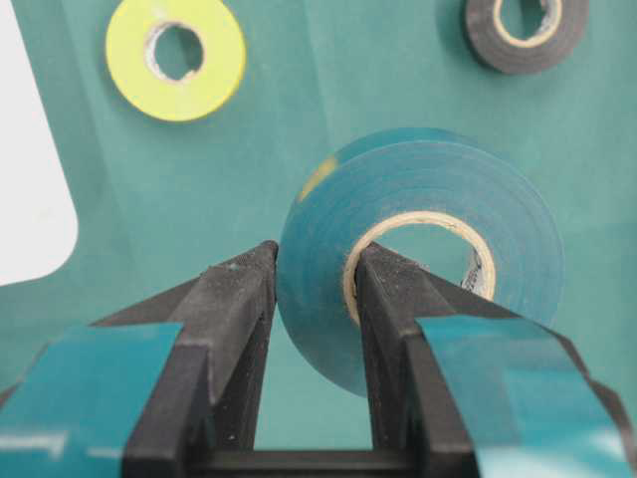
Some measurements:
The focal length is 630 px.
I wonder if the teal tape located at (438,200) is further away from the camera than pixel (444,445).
Yes.
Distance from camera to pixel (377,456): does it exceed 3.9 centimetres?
Yes.
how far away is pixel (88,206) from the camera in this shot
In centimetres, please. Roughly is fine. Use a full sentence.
Relative to the camera, pixel (88,206) sits at a depth of 39 centimetres.
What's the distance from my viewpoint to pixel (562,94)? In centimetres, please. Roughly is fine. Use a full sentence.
The camera is separated from pixel (562,94) by 37 centimetres.
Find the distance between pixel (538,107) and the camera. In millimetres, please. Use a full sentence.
Pixel (538,107) sits 376 millimetres from the camera.
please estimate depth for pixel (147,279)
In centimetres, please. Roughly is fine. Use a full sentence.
The estimated depth of pixel (147,279) from the camera is 40 centimetres.
